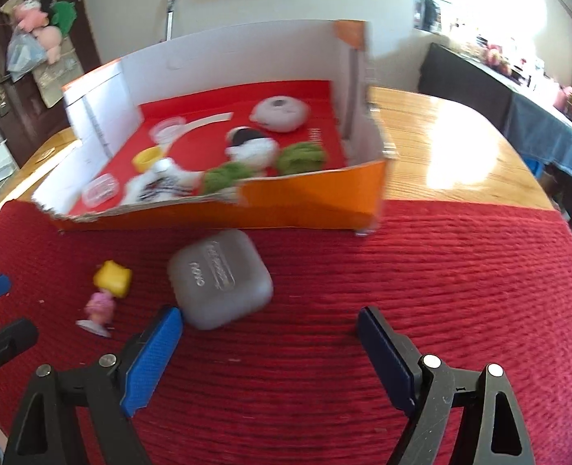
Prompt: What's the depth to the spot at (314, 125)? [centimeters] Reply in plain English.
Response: The distance from the camera to the spot at (314, 125) is 22.8 cm.

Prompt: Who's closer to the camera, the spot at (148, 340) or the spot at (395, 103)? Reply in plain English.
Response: Between the spot at (148, 340) and the spot at (395, 103), the one more in the foreground is the spot at (148, 340).

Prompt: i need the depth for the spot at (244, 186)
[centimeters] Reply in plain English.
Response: The estimated depth of the spot at (244, 186) from the camera is 10.1 cm.

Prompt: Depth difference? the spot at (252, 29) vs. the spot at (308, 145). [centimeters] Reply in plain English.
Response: Subtracting the depth of the spot at (308, 145) from that of the spot at (252, 29) gives 4.5 cm.

